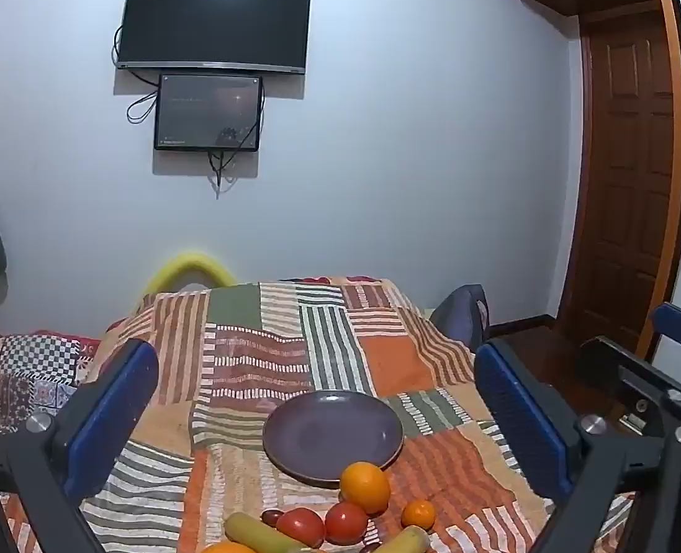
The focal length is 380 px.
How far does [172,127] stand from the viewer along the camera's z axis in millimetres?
1181

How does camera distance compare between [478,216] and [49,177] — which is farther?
[478,216]

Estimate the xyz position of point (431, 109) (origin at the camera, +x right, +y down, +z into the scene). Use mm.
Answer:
(422, -741, 1569)

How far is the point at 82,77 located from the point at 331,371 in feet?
4.511

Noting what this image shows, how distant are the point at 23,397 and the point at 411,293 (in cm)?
161.4

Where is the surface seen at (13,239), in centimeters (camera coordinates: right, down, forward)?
(-132.9, -10.7, 113.2)

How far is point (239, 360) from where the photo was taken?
64.4cm

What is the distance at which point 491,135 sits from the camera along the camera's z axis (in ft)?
5.638

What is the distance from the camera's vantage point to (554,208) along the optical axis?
202.3 centimetres

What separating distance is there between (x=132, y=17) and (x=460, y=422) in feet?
5.089

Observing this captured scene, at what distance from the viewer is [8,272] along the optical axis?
115.6cm

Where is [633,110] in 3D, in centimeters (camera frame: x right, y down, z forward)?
(161.5, -82.4, 146.5)

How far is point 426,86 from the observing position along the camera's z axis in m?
1.528

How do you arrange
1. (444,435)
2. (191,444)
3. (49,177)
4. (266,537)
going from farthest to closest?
1. (49,177)
2. (444,435)
3. (191,444)
4. (266,537)

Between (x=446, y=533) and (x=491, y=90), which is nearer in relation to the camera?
(x=446, y=533)

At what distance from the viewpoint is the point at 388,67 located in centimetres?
144.6

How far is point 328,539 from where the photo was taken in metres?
0.333

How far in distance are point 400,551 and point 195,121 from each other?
134.6cm

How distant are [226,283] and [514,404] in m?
1.461

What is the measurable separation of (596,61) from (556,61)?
0.269 metres

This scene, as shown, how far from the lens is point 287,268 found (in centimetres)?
157.0

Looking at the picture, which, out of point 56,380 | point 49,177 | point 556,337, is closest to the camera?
point 56,380

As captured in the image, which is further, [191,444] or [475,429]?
[475,429]
